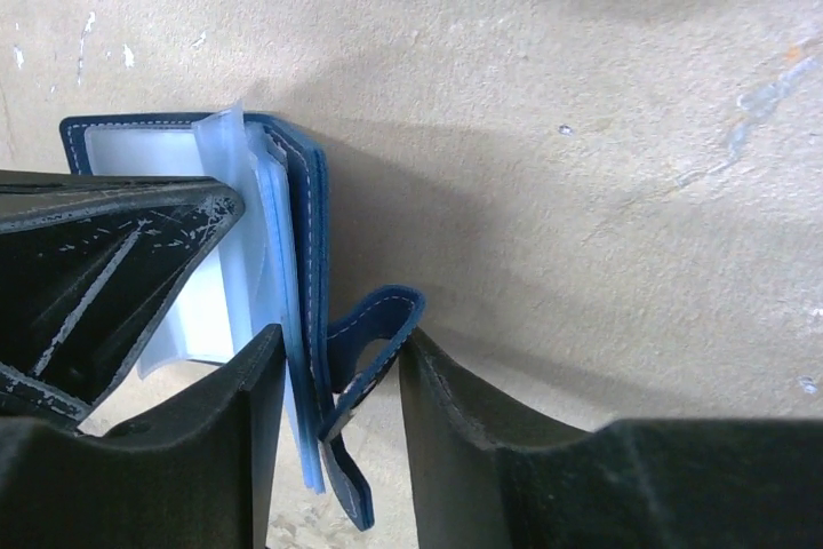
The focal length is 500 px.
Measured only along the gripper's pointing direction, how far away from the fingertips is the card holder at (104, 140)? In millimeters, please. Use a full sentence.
The approach depth from the fingertips to the card holder at (104, 140) is about 67 millimeters.

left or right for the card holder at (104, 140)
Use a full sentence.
In this image, the card holder at (104, 140) sits on the gripper's left.

